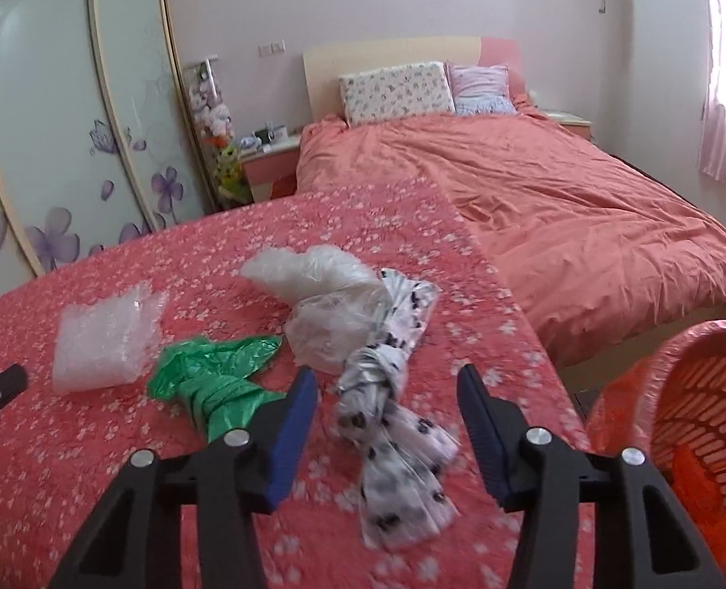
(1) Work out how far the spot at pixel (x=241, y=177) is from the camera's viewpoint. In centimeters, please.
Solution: Roughly 207.6 centimeters.
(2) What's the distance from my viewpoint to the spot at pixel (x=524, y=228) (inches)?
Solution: Roughly 28.8 inches.
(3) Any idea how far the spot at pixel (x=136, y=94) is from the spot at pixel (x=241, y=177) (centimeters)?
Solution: Roughly 95.9 centimeters.
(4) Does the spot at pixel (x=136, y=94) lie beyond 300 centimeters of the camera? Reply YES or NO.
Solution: NO.
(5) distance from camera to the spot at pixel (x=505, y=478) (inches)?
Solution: Roughly 2.5 inches.
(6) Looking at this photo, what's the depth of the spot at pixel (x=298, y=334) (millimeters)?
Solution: Roughly 195 millimeters.
